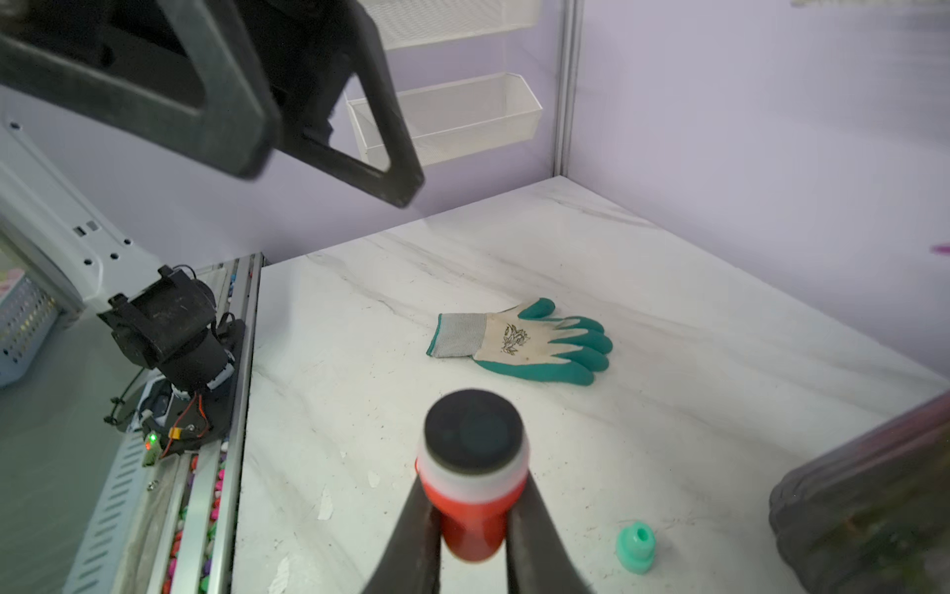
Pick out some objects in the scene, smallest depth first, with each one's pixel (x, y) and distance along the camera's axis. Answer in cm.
- teal plastic cap: [636, 543], 24.5 cm
- teal and white glove: [520, 341], 43.4 cm
- white plastic basket: [479, 138], 59.0 cm

